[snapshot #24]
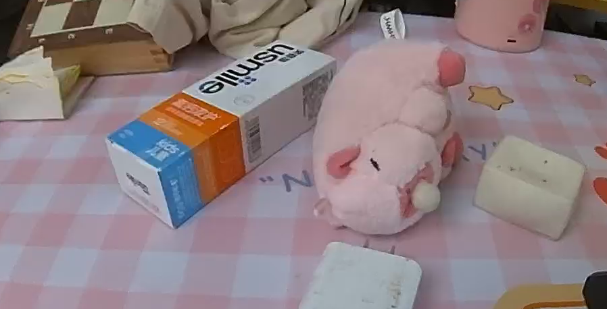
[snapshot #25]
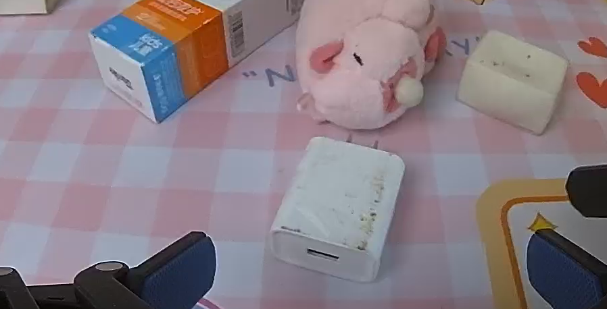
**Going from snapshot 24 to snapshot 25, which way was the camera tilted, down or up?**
down

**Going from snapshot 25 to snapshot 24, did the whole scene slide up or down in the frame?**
down

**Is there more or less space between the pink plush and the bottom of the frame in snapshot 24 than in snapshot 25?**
less

